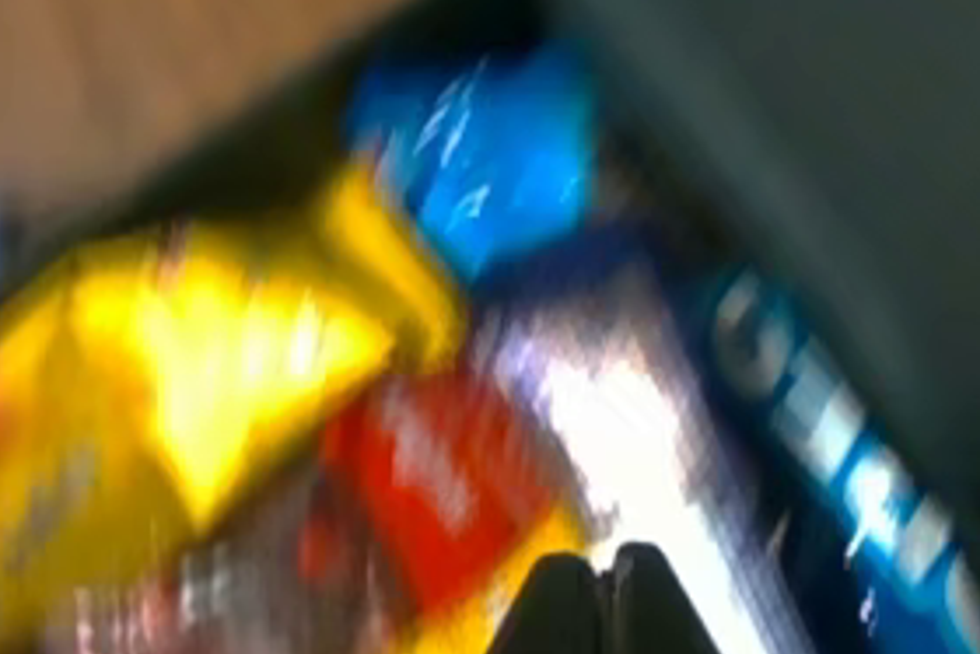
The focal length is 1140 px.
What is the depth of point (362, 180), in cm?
20.9
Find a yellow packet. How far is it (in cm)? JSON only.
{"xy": [152, 379], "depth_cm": 18.4}
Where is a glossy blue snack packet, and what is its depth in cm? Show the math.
Position in the image: (477, 134)
Endpoints: (380, 176), (592, 153)
Apparent size = sqrt((592 - 380)**2 + (176 - 153)**2) = 213 px
True size ~ 3.8 cm
Distance = focal length * true size / apparent size = 1140 * 3.8 / 213 = 20.3 cm
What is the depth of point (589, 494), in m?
0.187
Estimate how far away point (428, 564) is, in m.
0.204
